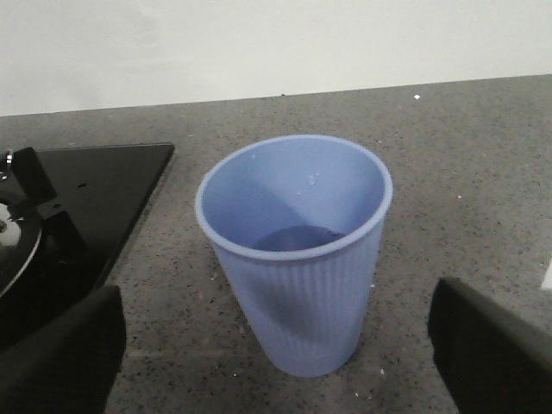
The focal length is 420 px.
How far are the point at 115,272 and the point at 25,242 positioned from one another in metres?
0.08

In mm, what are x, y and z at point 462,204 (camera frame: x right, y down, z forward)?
(134, 5, 311)

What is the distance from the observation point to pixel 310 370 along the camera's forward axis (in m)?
0.22

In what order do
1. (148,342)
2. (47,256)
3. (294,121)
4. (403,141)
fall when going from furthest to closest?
(294,121) > (403,141) > (47,256) > (148,342)

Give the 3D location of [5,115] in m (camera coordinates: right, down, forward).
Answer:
(-0.347, -0.105, 0.540)

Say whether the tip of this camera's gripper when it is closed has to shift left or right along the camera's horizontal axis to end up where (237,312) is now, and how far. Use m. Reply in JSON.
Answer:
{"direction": "left", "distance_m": 0.026}

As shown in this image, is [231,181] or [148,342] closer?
[231,181]

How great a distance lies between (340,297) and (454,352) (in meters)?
0.07

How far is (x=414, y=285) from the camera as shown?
260 millimetres

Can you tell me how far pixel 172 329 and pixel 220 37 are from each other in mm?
324

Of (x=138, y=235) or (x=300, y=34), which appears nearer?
(x=138, y=235)

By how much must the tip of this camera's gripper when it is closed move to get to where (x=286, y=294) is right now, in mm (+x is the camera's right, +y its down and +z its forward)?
(2, 6, 47)

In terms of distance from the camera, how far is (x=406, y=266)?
273mm

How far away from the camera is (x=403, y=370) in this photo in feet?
0.72

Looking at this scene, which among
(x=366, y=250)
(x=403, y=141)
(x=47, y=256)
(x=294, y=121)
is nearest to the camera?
(x=366, y=250)

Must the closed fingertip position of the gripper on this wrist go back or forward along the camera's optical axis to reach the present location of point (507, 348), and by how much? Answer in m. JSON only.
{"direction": "back", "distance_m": 0.035}

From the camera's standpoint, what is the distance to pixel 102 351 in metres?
0.10

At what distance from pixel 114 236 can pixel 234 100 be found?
9.16 inches

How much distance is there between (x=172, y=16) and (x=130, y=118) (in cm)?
12.2

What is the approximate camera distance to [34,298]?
0.28 m

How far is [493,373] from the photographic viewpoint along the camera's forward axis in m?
0.09

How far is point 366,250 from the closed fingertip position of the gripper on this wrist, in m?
0.06

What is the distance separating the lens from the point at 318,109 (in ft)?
1.48

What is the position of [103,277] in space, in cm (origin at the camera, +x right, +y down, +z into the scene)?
(-12.2, 5.5, 29.4)

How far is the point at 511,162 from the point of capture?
34.3 centimetres

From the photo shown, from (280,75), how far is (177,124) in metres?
0.13

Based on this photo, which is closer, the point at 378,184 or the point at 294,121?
the point at 378,184
